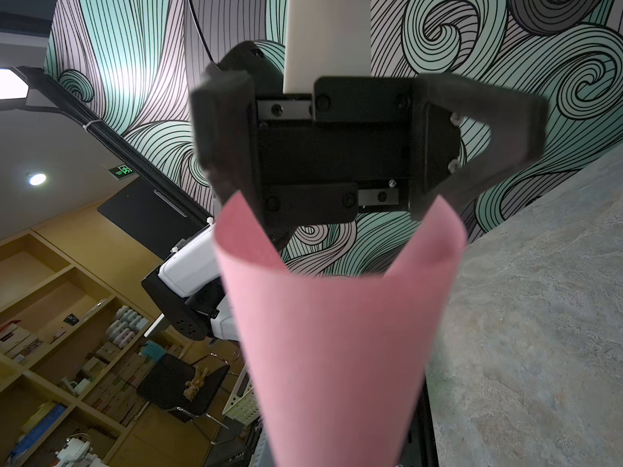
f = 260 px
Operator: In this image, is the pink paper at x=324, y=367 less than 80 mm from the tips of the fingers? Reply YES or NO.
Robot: YES
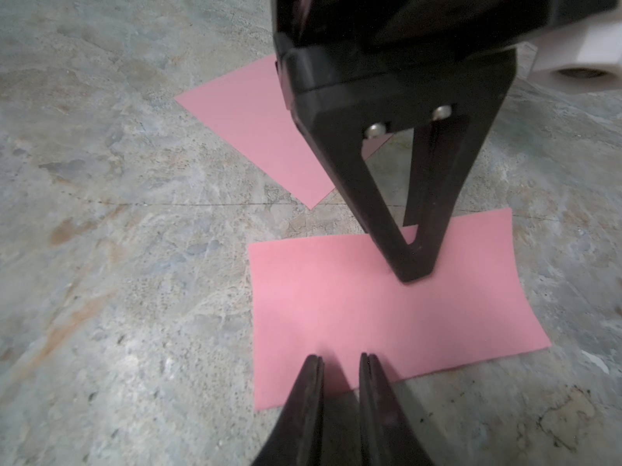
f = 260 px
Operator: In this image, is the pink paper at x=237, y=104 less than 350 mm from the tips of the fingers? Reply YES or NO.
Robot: YES
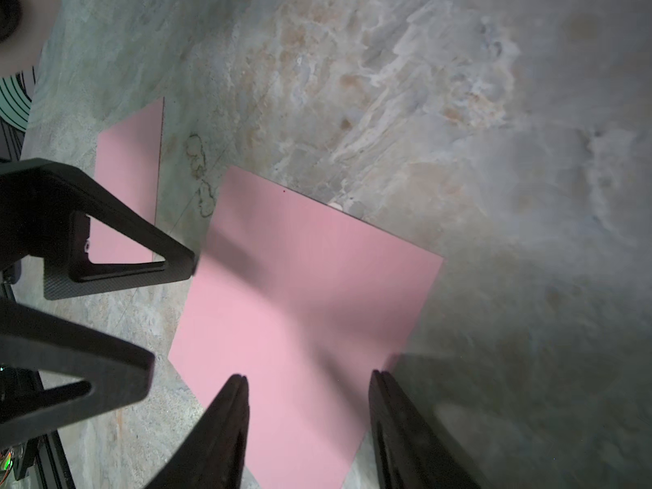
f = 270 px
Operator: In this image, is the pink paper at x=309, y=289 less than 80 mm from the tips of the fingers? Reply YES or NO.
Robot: YES
